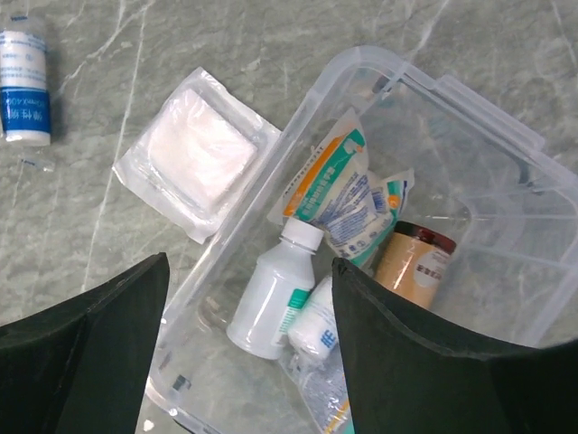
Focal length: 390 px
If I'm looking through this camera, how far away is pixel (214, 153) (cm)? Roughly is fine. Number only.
30
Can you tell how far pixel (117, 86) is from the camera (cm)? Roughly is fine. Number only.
31
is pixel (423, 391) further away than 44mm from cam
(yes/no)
Yes.
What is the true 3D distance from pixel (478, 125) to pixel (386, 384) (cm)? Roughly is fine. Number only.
16
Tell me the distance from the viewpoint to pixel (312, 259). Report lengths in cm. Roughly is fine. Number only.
32
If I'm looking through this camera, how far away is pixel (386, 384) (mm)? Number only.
84
